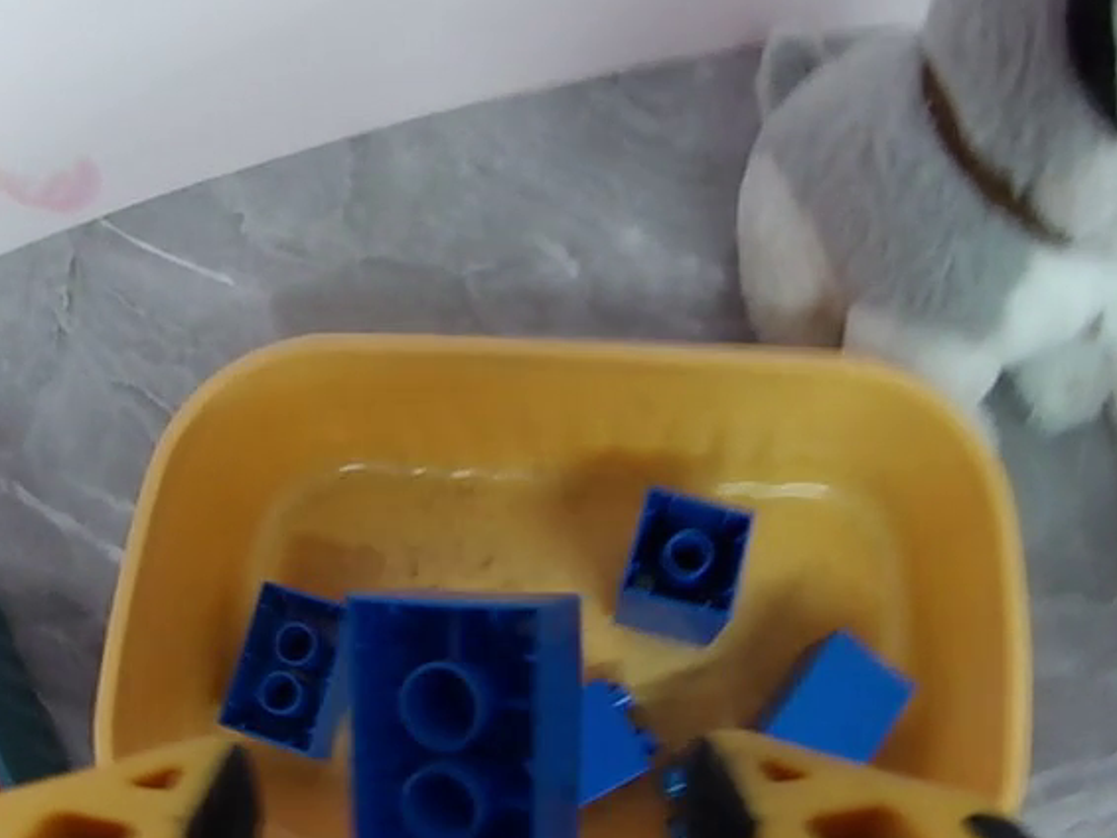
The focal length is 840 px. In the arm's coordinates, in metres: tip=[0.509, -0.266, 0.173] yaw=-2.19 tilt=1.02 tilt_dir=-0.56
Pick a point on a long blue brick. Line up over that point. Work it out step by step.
Long blue brick: at (462, 762)
Going straight down, the gripper lands at: (497, 774)
Error right in the picture ≈ -0.005 m
Error up in the picture ≈ 0.002 m
Picture right, in the arm's axes = (cos(yaw), sin(yaw)) = (cos(-2.19), sin(-2.19)) = (-0.580, -0.814)
Picture up, in the arm's axes = (-sin(yaw), cos(yaw)) = (0.814, -0.580)
Move = error right * picture right + error up * picture up = -0.005 * (-0.580, -0.814) + 0.002 * (0.814, -0.580) = (0.005, 0.003) m
Goal = tip + move = (0.509, -0.266) + (0.005, 0.003) = (0.514, -0.263) m
Length of the move = sqrt(0.005^2 + 0.003^2) = 0.006 m
Lined up before the move (within 0.02 m)? 0.006 < 0.02, so yes
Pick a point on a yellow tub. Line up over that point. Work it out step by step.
Yellow tub: at (557, 367)
Going straight down, the gripper lands at: (497, 774)
Error right in the picture ≈ 0.012 m
Error up in the picture ≈ 0.113 m
Picture right, in the arm's axes = (cos(yaw), sin(yaw)) = (cos(-2.19), sin(-2.19)) = (-0.580, -0.814)
Picture up, in the arm's axes = (-sin(yaw), cos(yaw)) = (0.814, -0.580)
Move = error right * picture right + error up * picture up = 0.012 * (-0.580, -0.814) + 0.113 * (0.814, -0.580) = (0.085, -0.075) m
Goal = tip + move = (0.509, -0.266) + (0.085, -0.075) = (0.594, -0.341) m
Length of the move = sqrt(0.085^2 + (-0.075)^2) = 0.113 m
Lined up before the move (within 0.02 m)? 0.113 >= 0.02, so no
